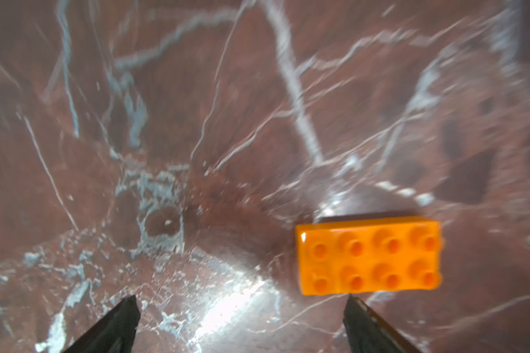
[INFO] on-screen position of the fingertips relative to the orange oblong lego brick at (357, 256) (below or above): below
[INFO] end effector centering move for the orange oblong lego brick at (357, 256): 55 millimeters to the right and 15 millimeters up
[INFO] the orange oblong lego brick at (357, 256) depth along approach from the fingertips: 14 millimeters
